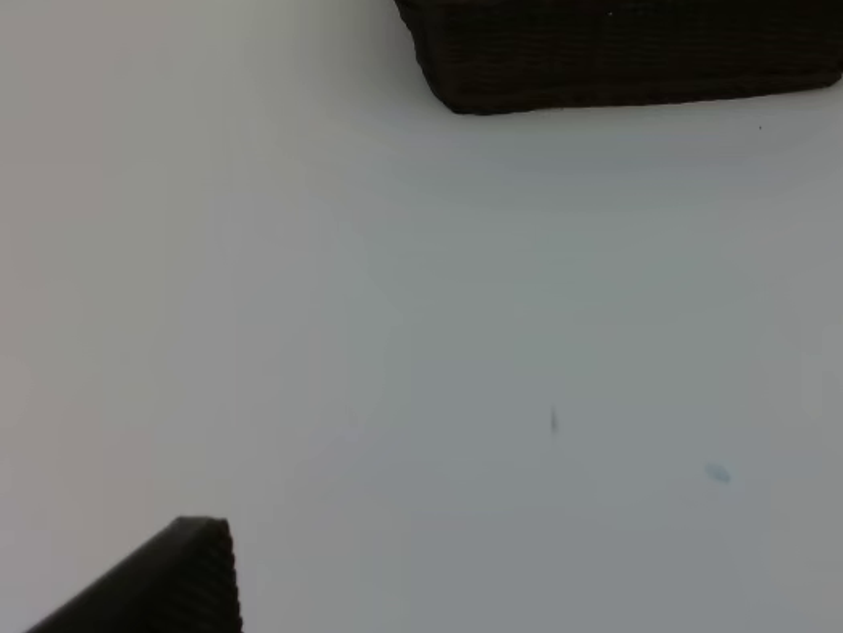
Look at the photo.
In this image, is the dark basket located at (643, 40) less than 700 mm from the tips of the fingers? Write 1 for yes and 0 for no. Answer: 1
